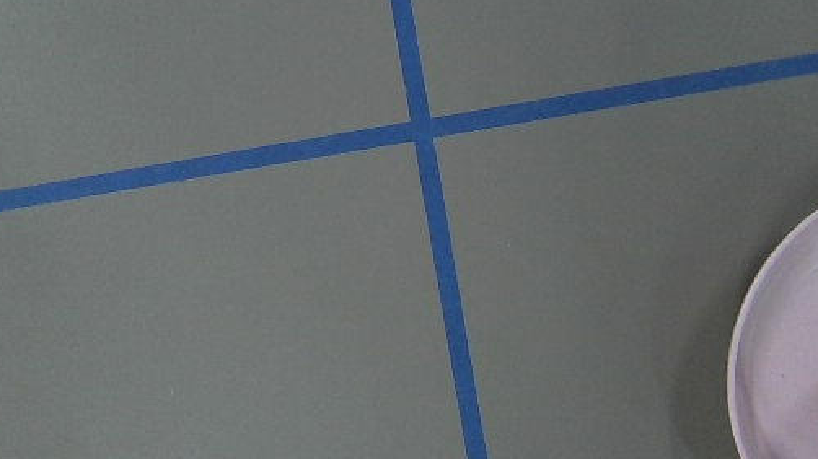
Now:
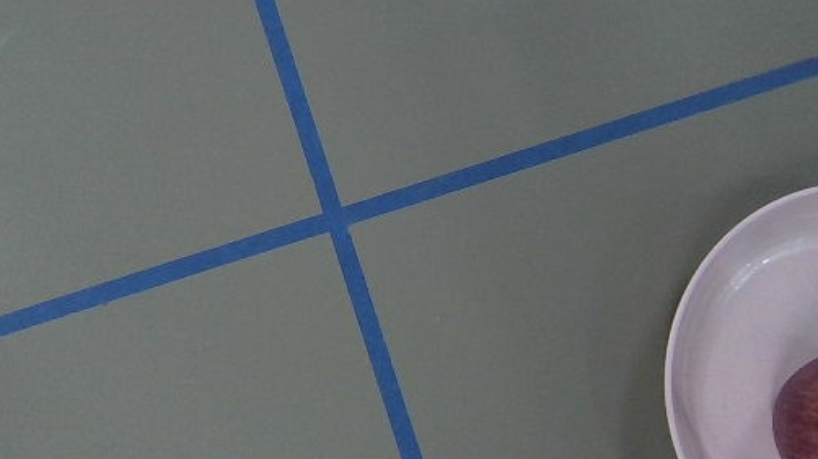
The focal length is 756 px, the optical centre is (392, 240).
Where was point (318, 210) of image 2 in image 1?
[406, 118]
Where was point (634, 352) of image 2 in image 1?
[702, 308]
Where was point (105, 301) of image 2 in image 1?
[182, 179]
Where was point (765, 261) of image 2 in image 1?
out of view
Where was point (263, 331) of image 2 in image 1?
[334, 231]
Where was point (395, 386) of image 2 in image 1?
[457, 305]
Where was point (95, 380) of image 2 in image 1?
[165, 254]
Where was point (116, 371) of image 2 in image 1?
[186, 250]
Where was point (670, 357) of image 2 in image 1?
[742, 319]
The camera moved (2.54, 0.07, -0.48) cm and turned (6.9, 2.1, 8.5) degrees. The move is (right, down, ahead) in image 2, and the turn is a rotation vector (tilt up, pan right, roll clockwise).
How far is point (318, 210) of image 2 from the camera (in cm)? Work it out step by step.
In image 1: (406, 118)
Lens distortion: small
Without the rotation = (406, 118) rotated by (-6.9, -2.1, -8.5) degrees = (367, 211)
Shift in x = 367 - 318 = 49 px
Pixels from centre = 367 - 392 = -25 px
Depth = (focal length × move right - pixels from centre × move ahead) / shift = (756 × 2.54 - (-25) × (-0.48)) / 49 = (1920.24 - 12) / 49 = 1908.24 / 49 = 38.9 cm
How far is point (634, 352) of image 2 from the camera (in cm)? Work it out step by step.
In image 1: (702, 308)
Lens distortion: small
Without the rotation = (702, 308) rotated by (-6.9, -2.1, -8.5) degrees = (688, 354)
Shift in x = 688 - 634 = 54 px
Pixels from centre = 688 - 392 = 296 px
Depth = (focal length × move right - pixels from centre × move ahead) / shift = (756 × 2.54 - 296 × (-0.48)) / 54 = (1920.24 - (-142.08)) / 54 = 2062.32 / 54 = 38.2 cm
